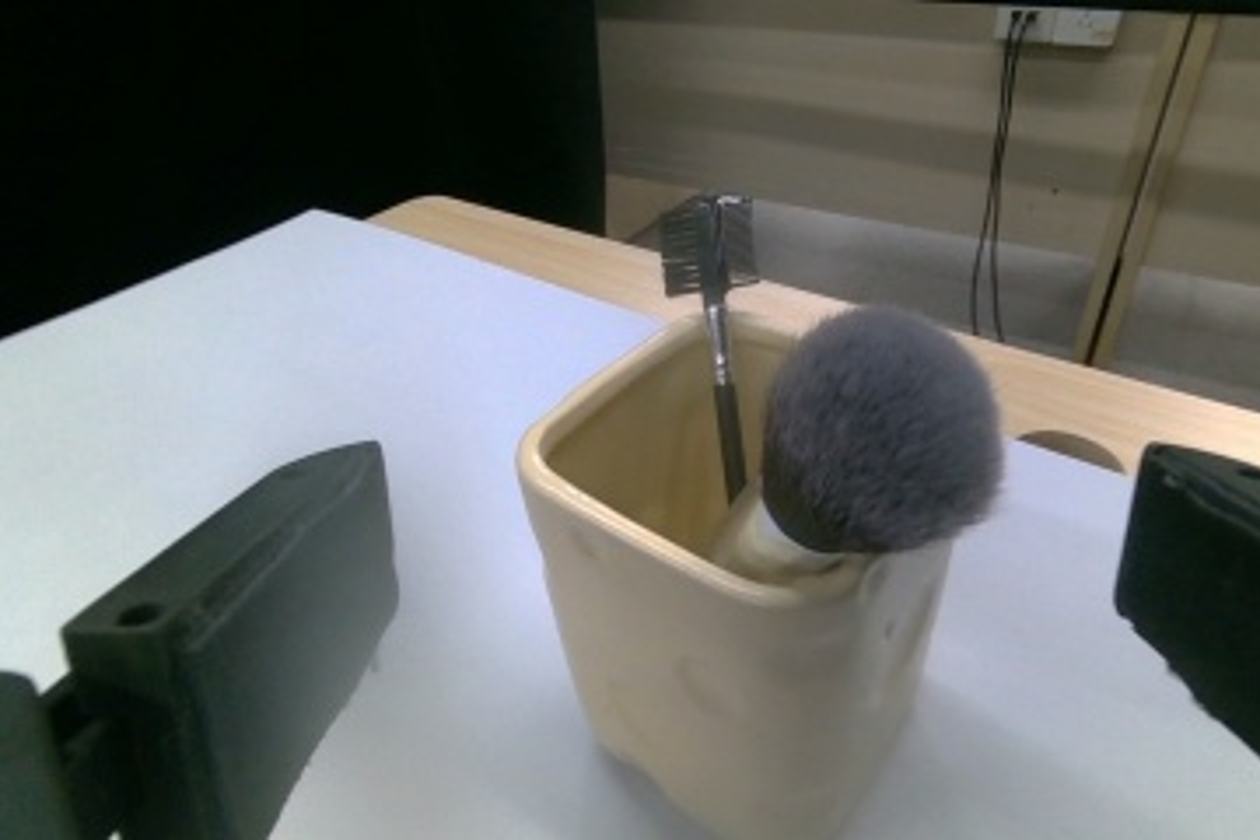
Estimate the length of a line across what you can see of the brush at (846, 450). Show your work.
Physical size ≈ 3.0 cm
Endpoints: (769, 423), (987, 501)
Apparent size = √((987 − 769)² + (501 − 423)²) = 232 px
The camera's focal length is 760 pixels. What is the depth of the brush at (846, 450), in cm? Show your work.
Depth = focal length × physical size / apparent size = 760 × 3.0 / 232 = 9.8 cm
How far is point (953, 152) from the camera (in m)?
1.302
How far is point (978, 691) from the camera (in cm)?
22.9
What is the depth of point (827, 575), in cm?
13.2
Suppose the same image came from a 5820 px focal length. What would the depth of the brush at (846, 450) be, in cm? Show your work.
Depth = focal length × physical size / apparent size = 5820 × 3.0 / 232 = 75.3 cm
